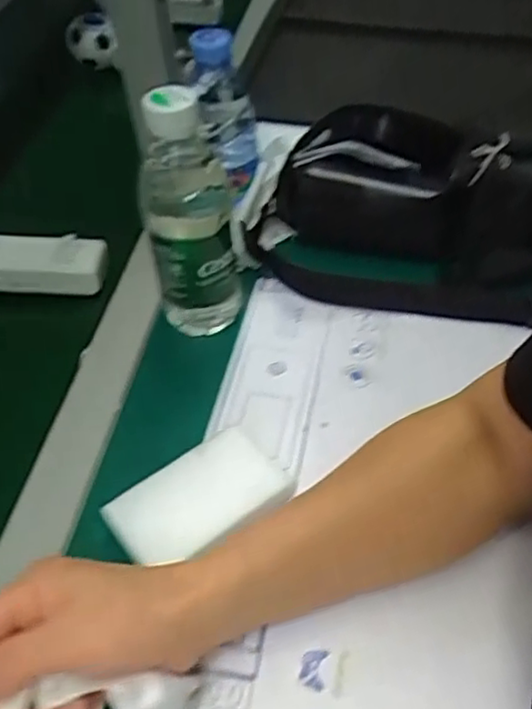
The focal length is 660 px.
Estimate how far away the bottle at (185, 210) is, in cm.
46.8
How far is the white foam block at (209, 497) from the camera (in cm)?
41.3
